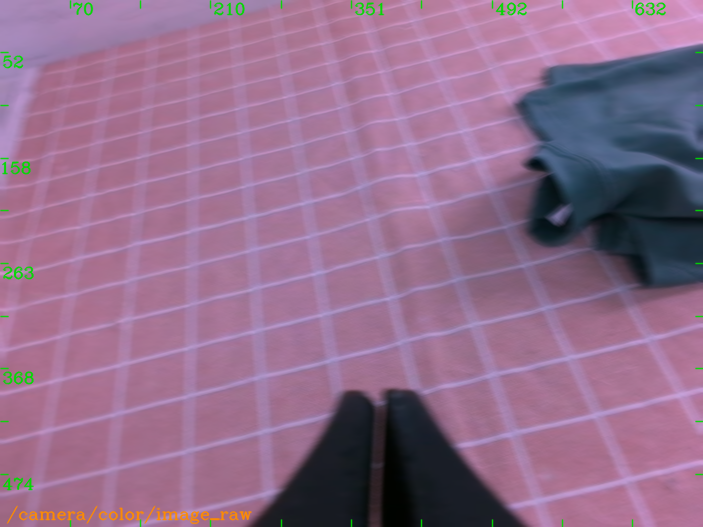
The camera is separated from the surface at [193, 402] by 0.43 m.
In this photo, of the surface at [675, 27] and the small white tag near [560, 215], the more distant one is the surface at [675, 27].
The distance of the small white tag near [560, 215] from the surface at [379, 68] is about 0.30 m.
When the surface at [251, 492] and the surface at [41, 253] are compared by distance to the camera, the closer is the surface at [251, 492].
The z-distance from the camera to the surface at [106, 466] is 0.41 m.
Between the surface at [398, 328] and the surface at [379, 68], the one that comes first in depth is the surface at [398, 328].
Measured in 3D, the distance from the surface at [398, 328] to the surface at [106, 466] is 0.20 m.
